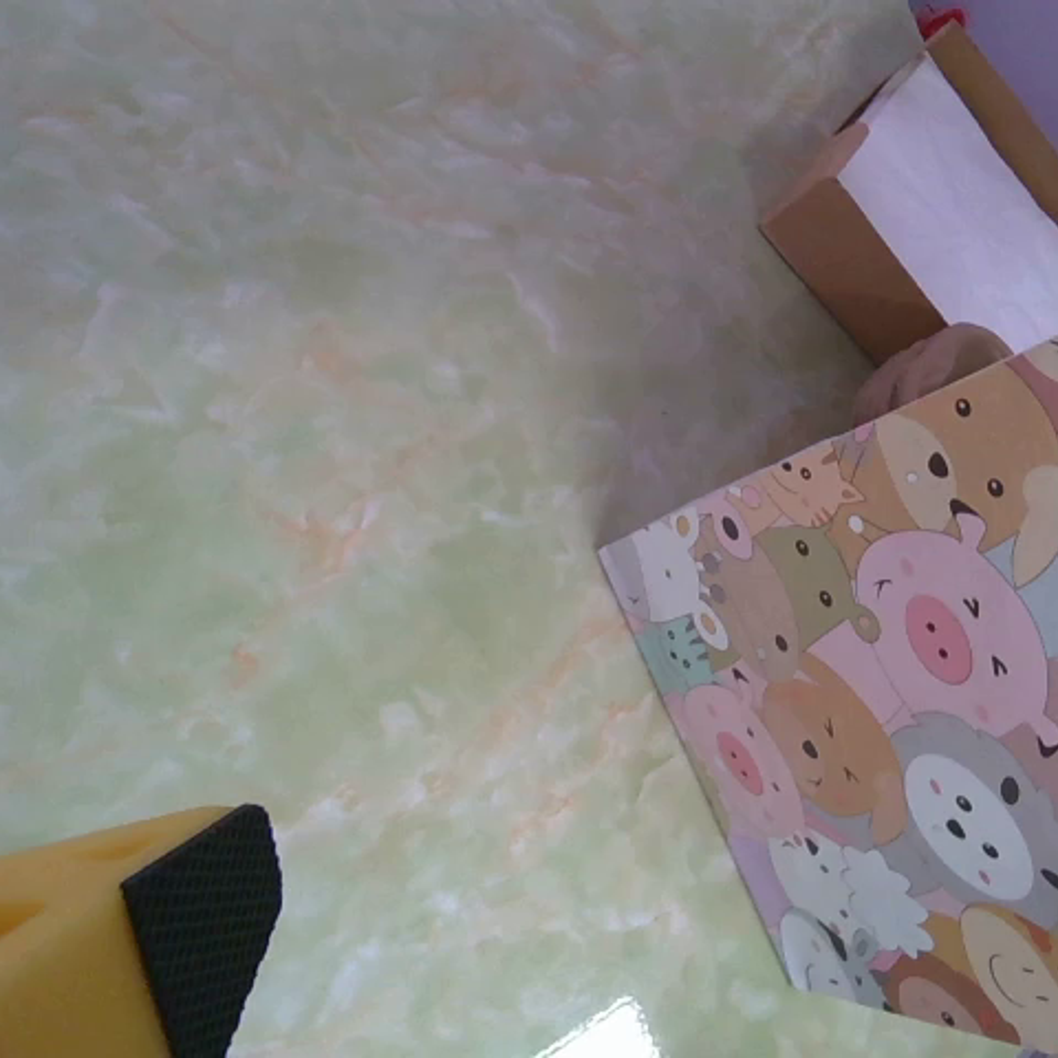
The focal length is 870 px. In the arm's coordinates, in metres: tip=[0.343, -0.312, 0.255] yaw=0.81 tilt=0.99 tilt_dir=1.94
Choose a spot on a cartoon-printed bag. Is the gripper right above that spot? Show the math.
Cartoon-printed bag: at (1015, 750)
Spot straight below the gripper: (281, 818)
Gap right in the picture ≈ 0.158 m
Gap up in the picture ≈ 0.021 m
Picture right, in the arm's axes = (cos(yaw), sin(yaw)) = (cos(0.81), sin(0.81)) = (0.689, 0.724)
Picture up, in the arm's axes = (-sin(yaw), cos(yaw)) = (-0.724, 0.689)
Move = gap right × picture right + gap up × picture up = 0.158 × (0.689, 0.724) + 0.021 × (-0.724, 0.689) = (0.094, 0.129) m
Target = tip + move = (0.343, -0.312) + (0.094, 0.129) = (0.437, -0.183) m
Length of the move = √(0.094² + 0.129²) = 0.160 m
Lined up (within 0.02 m)? 0.160 ≥ 0.02, so no
